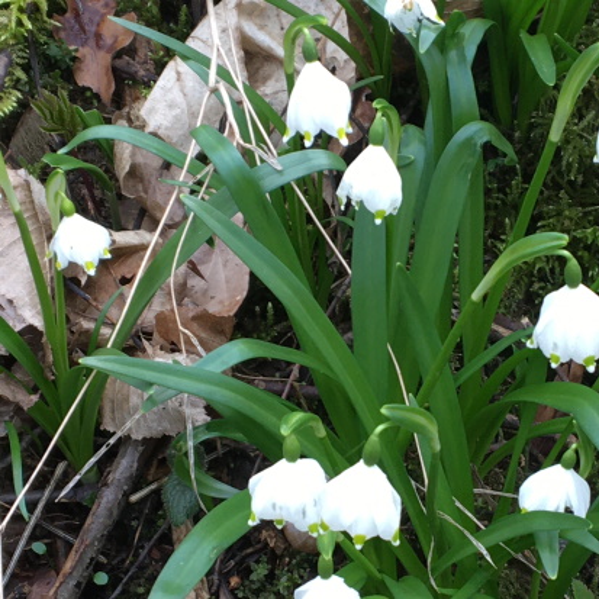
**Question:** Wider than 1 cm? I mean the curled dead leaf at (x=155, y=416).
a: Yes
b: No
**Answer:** a

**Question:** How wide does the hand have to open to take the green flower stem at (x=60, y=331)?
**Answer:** 0.4 cm.

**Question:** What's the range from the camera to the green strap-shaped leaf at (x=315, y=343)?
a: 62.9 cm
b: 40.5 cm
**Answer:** b

